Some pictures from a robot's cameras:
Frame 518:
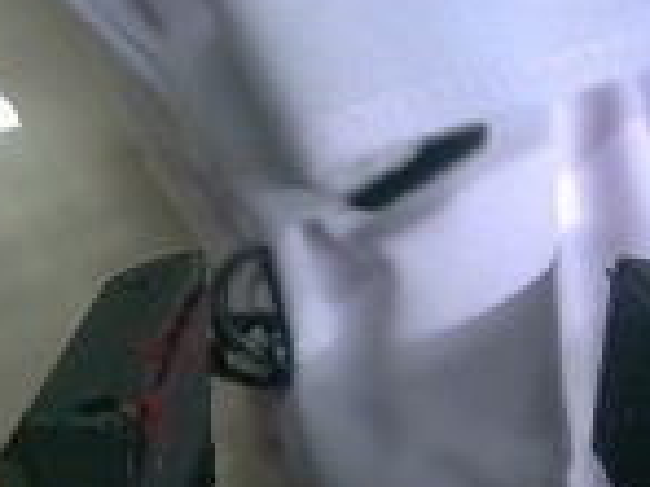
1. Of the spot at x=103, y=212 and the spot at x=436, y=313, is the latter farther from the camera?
no
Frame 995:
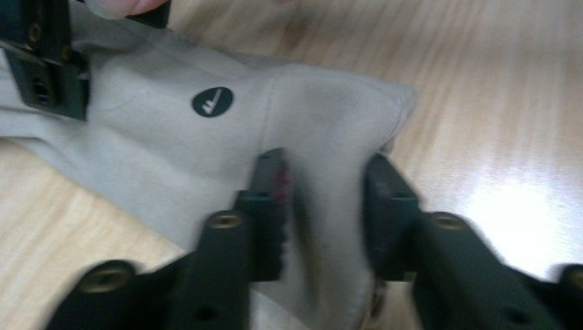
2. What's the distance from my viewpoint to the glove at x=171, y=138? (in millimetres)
126 millimetres
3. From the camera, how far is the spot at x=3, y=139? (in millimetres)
173 millimetres
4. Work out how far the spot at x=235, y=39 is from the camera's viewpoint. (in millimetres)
155 millimetres
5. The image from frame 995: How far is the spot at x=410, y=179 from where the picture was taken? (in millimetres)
109 millimetres
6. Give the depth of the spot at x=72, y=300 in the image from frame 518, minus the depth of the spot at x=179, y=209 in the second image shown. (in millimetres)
50 millimetres
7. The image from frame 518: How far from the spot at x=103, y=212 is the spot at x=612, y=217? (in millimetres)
92 millimetres
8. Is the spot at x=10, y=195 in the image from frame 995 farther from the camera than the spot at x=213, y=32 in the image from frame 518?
yes
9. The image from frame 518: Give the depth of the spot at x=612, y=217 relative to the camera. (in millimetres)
107 millimetres
